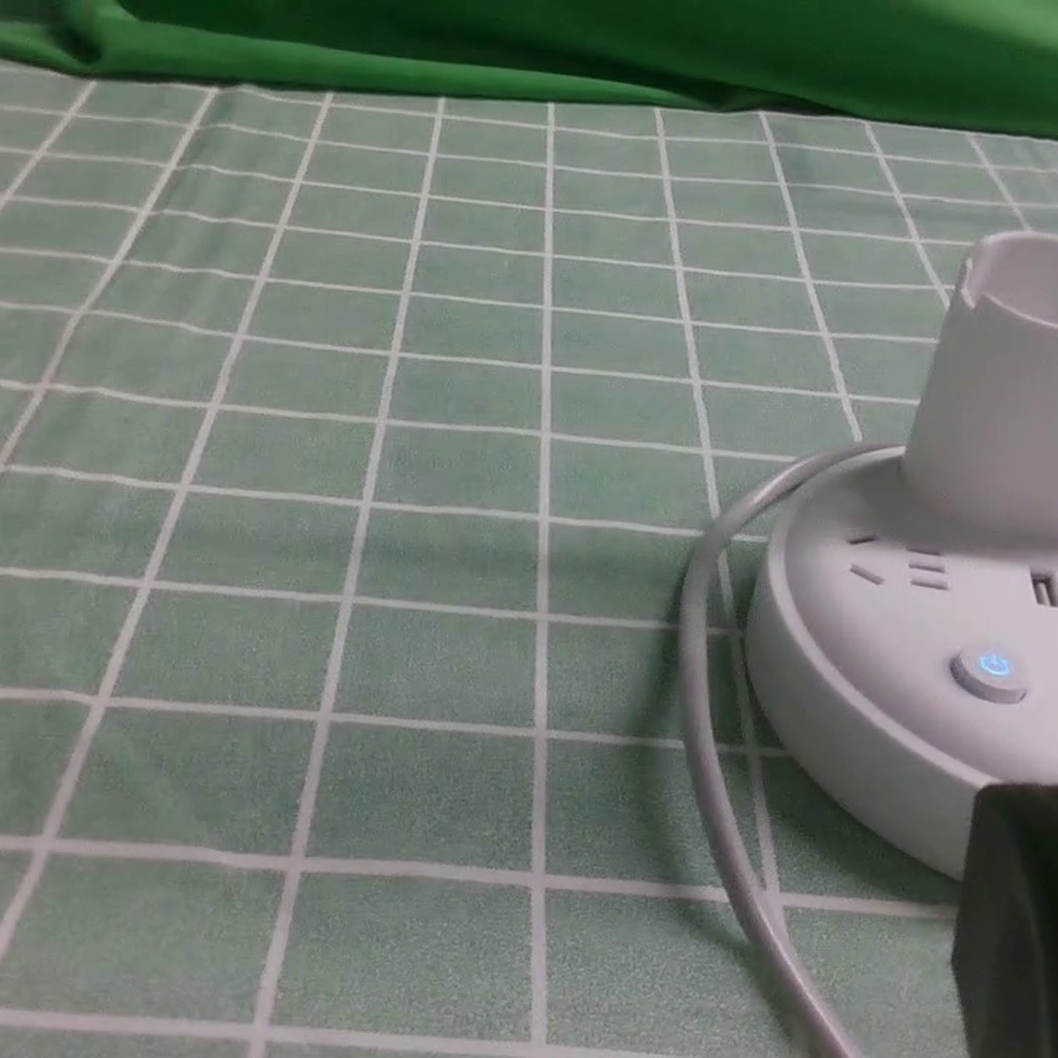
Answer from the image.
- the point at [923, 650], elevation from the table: 1.3 inches
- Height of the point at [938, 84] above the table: 0.8 inches
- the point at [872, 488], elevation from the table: 1.2 inches
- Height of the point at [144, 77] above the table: 0.0 inches
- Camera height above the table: 8.8 inches
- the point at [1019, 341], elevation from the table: 3.3 inches
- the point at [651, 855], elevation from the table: 0.0 inches
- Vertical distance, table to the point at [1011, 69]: 1.2 inches
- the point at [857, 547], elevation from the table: 1.3 inches
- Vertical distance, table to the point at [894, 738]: 1.1 inches
